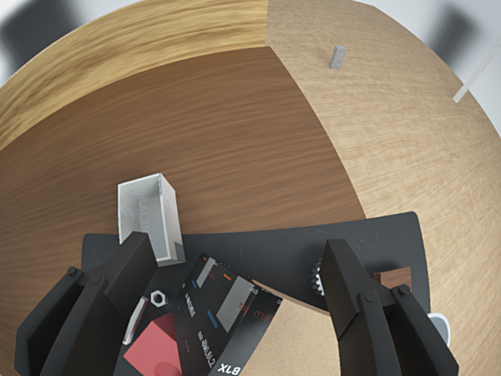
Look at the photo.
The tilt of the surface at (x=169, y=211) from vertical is 0°.
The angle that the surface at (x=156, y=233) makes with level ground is 0°.
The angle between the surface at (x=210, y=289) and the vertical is 24°.
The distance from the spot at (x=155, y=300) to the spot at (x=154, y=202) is 112 millimeters.
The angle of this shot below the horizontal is 67°.
